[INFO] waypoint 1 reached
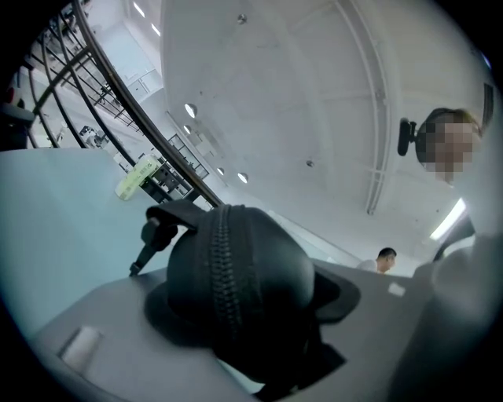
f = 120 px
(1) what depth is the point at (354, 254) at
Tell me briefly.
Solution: 2.37 m, roughly.
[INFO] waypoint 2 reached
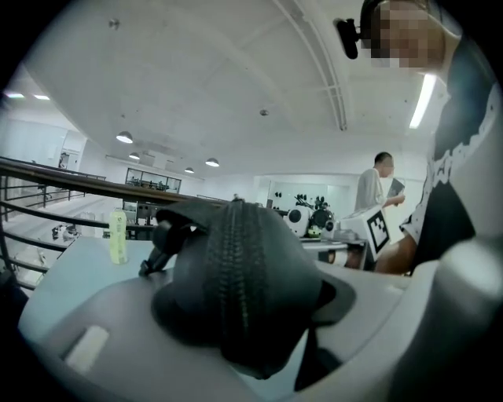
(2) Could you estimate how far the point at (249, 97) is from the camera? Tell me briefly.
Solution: 2.43 m or so.
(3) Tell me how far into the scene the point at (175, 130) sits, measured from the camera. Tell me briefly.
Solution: 3.82 m, roughly.
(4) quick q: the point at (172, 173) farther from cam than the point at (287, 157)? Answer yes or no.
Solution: Yes.
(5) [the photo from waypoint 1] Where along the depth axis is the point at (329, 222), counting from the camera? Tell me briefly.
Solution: Roughly 3.23 m.
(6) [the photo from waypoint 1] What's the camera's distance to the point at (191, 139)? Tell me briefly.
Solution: Estimated at 5.85 m.
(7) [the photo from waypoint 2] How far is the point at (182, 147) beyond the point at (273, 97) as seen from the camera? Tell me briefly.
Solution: by 2.85 m
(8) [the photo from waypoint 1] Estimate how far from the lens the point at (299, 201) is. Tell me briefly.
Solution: The depth is 4.24 m.
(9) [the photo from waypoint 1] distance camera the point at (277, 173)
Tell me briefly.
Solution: I'd say 5.05 m.
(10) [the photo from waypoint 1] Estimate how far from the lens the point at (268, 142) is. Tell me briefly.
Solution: About 4.01 m from the camera.
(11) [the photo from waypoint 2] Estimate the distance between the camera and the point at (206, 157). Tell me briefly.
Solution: Roughly 6.15 m from the viewpoint.
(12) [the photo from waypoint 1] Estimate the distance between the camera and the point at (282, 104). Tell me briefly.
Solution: That's 2.47 m.
